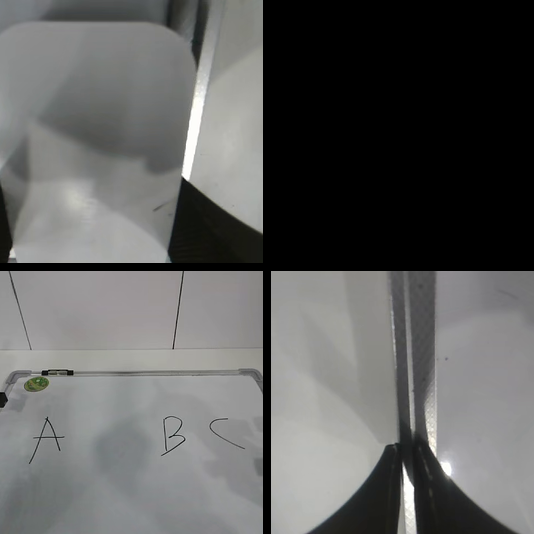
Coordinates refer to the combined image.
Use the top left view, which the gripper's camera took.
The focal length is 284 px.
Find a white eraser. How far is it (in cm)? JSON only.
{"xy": [90, 115], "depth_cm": 8.9}
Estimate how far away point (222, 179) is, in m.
0.15
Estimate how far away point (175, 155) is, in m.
0.09
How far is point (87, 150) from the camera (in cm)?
9.3
